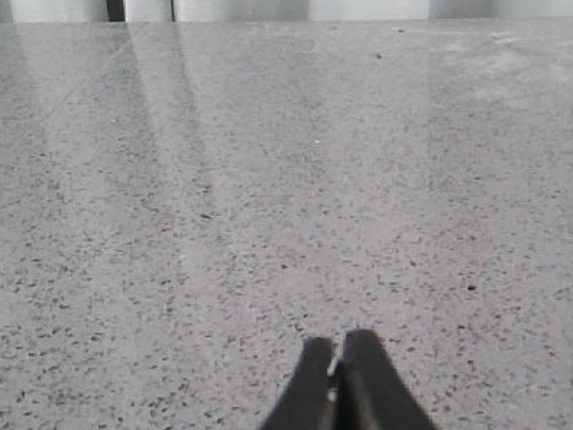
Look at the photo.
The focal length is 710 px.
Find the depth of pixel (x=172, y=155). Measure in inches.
About 15.4 in.
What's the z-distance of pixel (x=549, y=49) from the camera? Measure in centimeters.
About 53.3 cm.
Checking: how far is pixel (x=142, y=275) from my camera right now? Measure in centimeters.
About 29.1 cm.
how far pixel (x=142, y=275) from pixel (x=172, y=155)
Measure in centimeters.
About 11.6 cm.
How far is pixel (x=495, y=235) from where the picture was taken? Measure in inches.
About 11.9 in.
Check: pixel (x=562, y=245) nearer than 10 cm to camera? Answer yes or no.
No.
